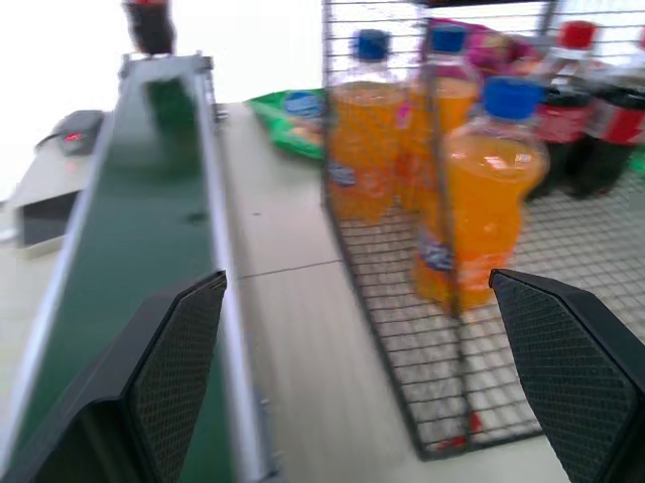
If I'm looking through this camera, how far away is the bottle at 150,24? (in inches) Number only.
19.6
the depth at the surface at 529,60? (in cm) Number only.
38.9
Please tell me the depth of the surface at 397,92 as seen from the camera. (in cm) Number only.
30.9
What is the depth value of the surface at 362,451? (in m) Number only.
0.217
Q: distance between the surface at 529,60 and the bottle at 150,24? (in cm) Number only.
44.4
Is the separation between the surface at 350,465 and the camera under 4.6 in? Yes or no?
No
